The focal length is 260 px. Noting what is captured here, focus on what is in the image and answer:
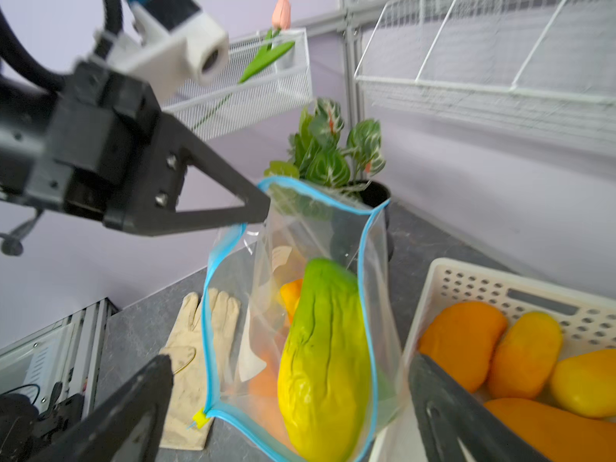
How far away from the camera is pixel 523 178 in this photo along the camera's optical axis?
446 mm

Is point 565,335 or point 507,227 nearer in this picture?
point 565,335

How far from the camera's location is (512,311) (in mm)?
367

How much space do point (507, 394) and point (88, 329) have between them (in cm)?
72.3

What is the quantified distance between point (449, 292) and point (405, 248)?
15.5 cm

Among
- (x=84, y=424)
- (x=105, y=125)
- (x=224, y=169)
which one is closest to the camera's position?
(x=84, y=424)

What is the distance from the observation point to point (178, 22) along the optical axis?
14.6 cm

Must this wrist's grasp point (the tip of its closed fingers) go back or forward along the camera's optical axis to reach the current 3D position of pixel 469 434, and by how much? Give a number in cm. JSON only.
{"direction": "back", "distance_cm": 2.6}

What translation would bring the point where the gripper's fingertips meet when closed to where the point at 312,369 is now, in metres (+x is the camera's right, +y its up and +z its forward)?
(0.009, -0.021, 0.047)

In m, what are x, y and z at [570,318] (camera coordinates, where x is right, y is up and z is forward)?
(0.312, -0.097, 0.339)

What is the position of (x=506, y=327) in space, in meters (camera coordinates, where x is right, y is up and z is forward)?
(0.259, -0.119, 0.367)

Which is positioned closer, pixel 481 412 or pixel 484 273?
pixel 481 412

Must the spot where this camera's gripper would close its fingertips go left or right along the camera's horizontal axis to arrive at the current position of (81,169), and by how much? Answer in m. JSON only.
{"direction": "left", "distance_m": 0.085}

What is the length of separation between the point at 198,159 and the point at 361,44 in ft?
2.007

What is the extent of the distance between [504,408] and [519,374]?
1.59 inches

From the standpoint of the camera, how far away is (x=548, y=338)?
0.331 meters

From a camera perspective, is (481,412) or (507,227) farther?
(507,227)

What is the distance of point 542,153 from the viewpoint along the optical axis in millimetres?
412

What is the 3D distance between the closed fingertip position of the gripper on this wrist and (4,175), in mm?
146

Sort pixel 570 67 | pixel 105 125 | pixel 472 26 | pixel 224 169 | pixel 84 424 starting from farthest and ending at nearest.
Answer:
pixel 472 26 → pixel 570 67 → pixel 224 169 → pixel 105 125 → pixel 84 424

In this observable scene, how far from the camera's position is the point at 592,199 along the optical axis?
1.268 feet

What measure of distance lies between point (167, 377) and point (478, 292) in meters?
0.404

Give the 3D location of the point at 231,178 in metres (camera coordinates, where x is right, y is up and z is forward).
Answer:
(-0.045, 0.029, 0.148)

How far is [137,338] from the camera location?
490mm

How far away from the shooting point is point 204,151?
13.6 cm

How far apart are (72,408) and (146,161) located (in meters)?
0.504

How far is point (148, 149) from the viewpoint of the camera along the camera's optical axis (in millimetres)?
121
